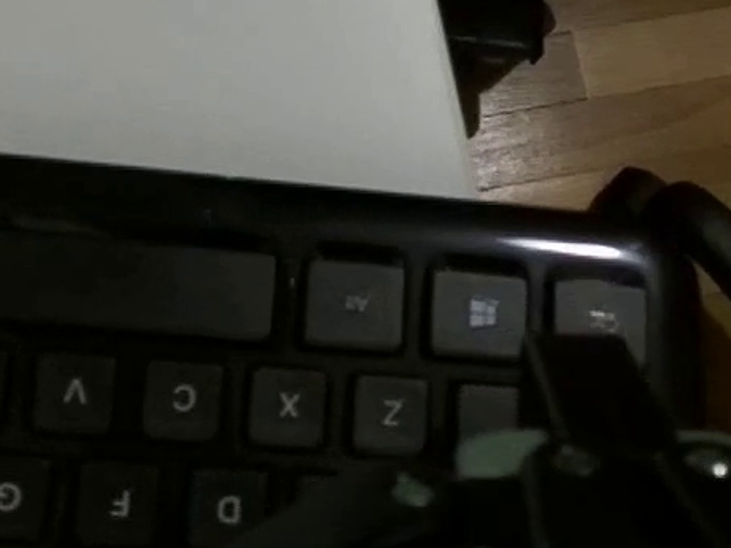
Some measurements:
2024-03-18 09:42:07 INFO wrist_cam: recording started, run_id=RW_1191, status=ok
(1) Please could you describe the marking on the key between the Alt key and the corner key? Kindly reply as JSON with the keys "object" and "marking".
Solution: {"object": "key", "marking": "four-pane Windows logo"}
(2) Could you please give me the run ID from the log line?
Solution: RW_1191
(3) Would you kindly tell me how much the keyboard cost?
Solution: Can't tell from the photo.
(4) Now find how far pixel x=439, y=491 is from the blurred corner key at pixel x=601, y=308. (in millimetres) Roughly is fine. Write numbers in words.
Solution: one hundred thirteen millimetres
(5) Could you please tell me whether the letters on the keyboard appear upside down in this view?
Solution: Yes, the letters on the keys appear upside down.
